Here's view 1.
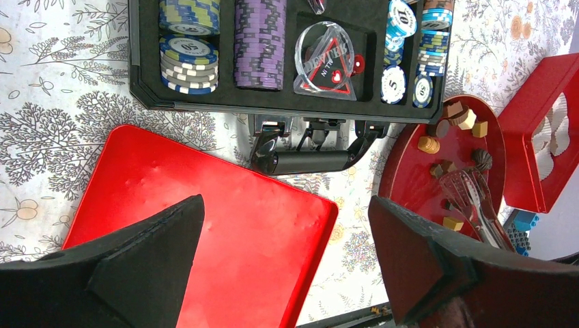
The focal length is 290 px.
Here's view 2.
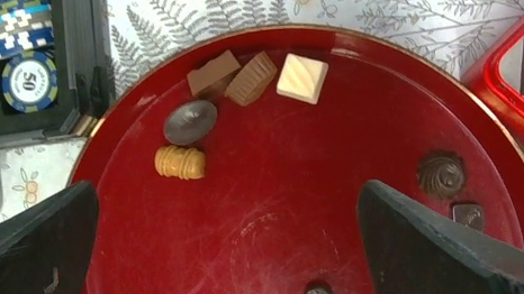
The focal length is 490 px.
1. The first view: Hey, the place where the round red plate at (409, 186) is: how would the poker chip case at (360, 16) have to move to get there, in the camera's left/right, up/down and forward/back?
right 4in / down 7in / forward 6in
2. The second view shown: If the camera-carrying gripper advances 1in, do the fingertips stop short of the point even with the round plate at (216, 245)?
yes
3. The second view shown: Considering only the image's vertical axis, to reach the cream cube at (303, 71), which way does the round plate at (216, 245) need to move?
up
